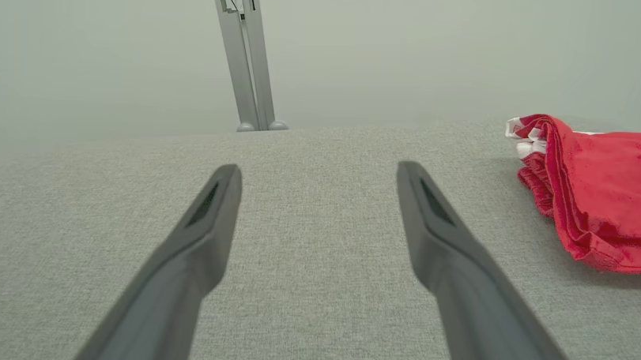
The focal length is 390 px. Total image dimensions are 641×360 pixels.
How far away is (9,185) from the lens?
0.41 metres

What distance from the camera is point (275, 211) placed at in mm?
345

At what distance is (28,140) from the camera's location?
84.4 cm

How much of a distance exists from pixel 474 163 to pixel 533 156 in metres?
0.07

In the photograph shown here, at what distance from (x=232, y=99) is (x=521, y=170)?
0.57m

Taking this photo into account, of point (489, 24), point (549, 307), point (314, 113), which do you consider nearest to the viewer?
point (549, 307)

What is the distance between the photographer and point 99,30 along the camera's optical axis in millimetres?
698

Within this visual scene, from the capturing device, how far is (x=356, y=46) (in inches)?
27.69

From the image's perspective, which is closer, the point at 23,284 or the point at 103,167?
the point at 23,284

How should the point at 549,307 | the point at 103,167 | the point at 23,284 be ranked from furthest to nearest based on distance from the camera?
the point at 103,167 > the point at 23,284 > the point at 549,307

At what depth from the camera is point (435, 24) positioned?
67.5 cm

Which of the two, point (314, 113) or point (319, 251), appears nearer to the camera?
point (319, 251)

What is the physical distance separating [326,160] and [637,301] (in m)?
0.27

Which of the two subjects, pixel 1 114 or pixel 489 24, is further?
pixel 1 114

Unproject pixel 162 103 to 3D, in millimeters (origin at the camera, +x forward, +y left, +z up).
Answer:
(782, 327, 158)

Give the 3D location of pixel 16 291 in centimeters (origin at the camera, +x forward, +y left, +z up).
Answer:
(28.9, 23.0, -8.5)

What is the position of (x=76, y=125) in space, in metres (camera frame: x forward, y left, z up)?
(0.819, 0.535, 0.118)

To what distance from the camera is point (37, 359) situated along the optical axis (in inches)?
9.72

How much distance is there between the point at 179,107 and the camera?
0.79 metres

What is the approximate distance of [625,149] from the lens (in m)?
0.32

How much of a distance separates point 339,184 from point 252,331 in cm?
16.4

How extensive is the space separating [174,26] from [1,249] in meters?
0.50

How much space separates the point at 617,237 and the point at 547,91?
1.813ft
